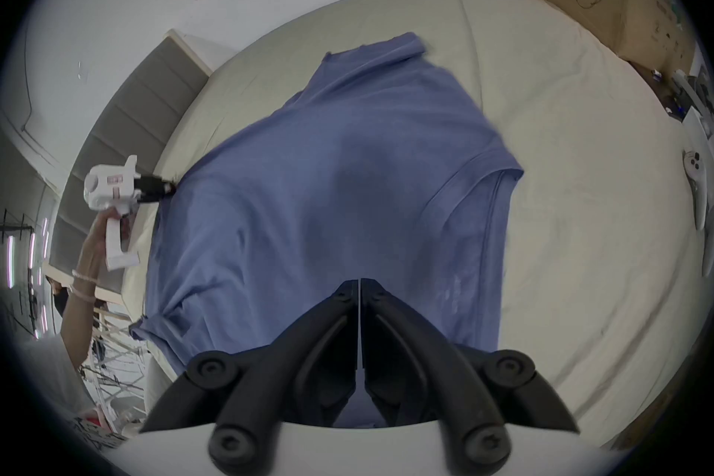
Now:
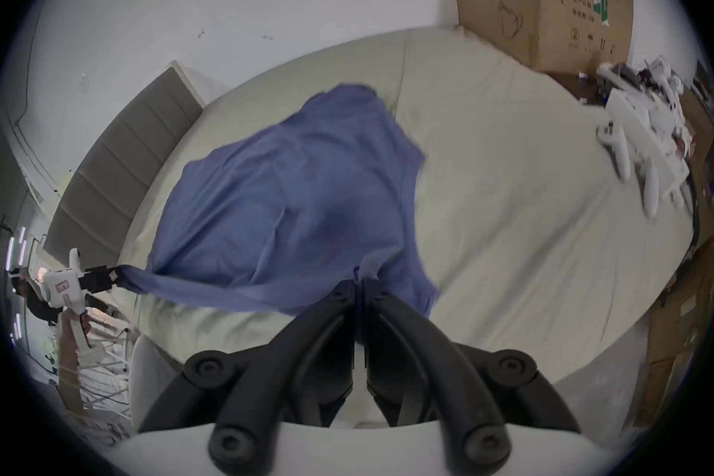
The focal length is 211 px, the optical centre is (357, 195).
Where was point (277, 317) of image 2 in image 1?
hidden
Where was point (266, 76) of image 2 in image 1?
[278, 33]
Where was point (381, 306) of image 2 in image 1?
on the gripper
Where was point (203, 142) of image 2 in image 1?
[201, 119]
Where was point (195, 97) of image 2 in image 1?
[198, 65]
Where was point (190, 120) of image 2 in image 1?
[194, 91]
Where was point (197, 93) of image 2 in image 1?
[201, 60]
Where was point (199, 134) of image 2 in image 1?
[199, 108]
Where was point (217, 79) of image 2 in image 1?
[222, 43]
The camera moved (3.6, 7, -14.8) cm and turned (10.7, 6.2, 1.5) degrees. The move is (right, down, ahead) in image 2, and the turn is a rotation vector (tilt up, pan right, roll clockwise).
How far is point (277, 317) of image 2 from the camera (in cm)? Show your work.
In image 1: hidden, so can't triangulate
Depth by eye ~ 22.5 cm
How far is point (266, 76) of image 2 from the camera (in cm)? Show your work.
In image 1: (278, 33)
Lens distortion: too large to triangulate
Depth by eye ~ 84.6 cm
